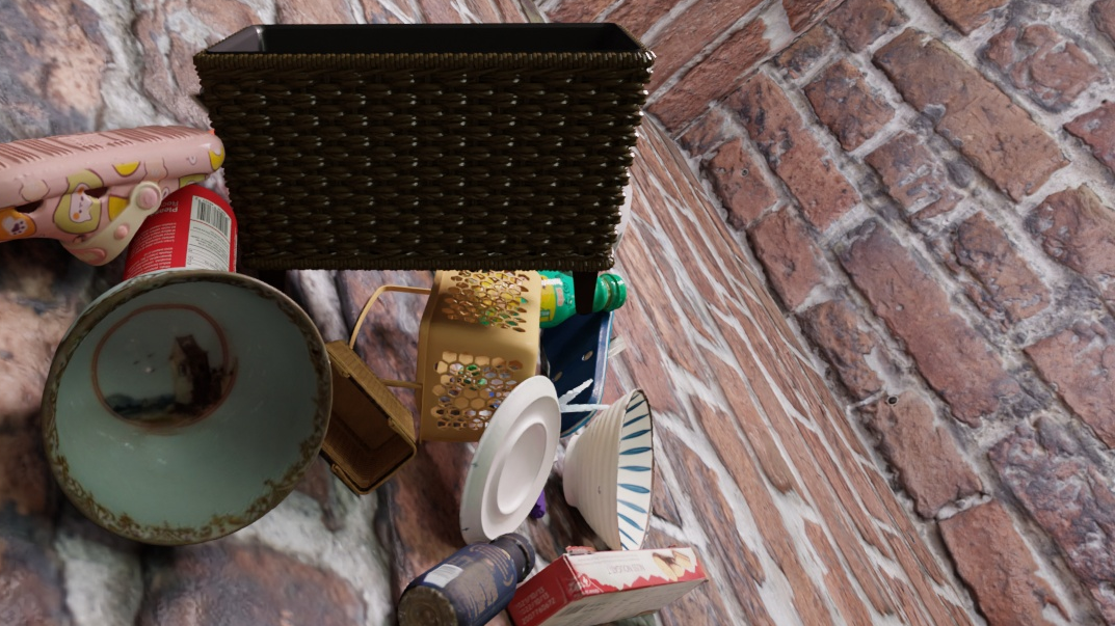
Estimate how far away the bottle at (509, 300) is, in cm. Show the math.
Endpoints: (444, 302), (624, 302)
Physical size ≈ 20.2 cm
Size in the image = 624 − 444 = 180 px
Focal length ≈ 950 px
Distance from the camera = focal length × physical size ÷ size in the image = 950 × 20.2 ÷ 180 = 106.6 cm
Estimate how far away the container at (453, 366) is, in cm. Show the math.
Endpoints: (349, 346), (539, 346)
Physical size ≈ 17.5 cm
Size in the image = 539 − 349 = 190 px
Distance from the camera = focal length × physical size ÷ size in the image = 950 × 17.5 ÷ 190 = 87.5 cm
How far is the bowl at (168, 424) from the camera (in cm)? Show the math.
Endpoints: (40, 402), (332, 402)
Physical size ≈ 16.9 cm
Size in the image = 332 − 40 = 292 px
Distance from the camera = focal length × physical size ÷ size in the image = 950 × 16.9 ÷ 292 = 55.0 cm
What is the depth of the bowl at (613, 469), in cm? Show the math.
Endpoints: (633, 390), (633, 550)
Physical size ≈ 16.5 cm
Size in the image = 550 − 390 = 160 px
Distance from the camera = focal length × physical size ÷ size in the image = 950 × 16.5 ÷ 160 = 98.0 cm
